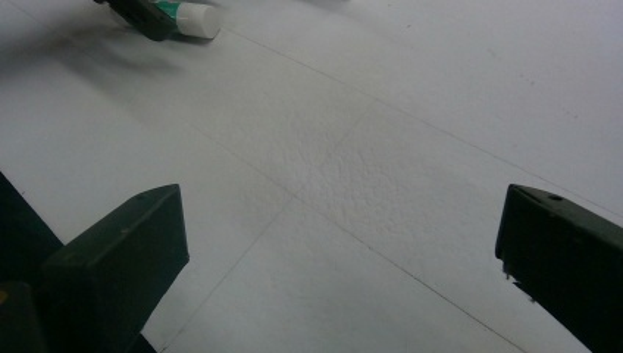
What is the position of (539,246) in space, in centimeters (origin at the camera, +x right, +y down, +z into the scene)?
(5.5, 1.7, 7.6)

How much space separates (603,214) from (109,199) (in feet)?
0.96

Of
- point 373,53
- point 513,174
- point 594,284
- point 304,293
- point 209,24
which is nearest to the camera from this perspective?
point 594,284

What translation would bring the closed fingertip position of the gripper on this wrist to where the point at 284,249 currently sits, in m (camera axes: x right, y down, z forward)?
(-0.024, 0.032, 0.067)

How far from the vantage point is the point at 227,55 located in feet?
0.86

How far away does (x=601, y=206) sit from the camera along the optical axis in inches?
6.79

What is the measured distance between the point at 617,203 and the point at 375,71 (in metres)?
0.16

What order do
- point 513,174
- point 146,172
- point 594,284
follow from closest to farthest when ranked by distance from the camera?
point 594,284, point 513,174, point 146,172

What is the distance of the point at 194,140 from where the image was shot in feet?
0.73

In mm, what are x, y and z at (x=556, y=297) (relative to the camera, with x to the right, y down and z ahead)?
(57, 28, 73)

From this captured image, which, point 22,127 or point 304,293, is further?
point 22,127

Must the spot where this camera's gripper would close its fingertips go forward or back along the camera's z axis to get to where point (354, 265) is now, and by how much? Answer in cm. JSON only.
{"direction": "forward", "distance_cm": 5.8}

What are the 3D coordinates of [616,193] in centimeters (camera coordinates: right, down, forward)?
(16.9, 0.9, 17.5)

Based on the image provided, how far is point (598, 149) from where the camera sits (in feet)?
0.62

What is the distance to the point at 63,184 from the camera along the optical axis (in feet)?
0.71

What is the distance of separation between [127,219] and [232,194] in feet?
0.42

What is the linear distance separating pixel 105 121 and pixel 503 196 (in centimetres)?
27.9

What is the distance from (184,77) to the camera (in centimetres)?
25.6

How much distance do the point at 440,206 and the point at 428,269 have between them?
0.123 feet

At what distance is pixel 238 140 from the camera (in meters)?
0.22

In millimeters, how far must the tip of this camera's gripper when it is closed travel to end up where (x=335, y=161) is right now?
93

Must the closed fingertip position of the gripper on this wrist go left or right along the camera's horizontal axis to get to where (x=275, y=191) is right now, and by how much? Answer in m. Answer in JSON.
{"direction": "left", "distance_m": 0.030}

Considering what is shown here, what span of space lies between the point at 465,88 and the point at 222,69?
0.599 ft

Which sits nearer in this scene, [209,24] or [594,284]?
[594,284]

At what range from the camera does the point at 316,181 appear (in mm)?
197

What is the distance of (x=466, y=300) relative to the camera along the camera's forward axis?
157 mm

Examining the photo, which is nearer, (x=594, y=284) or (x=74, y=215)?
(x=594, y=284)
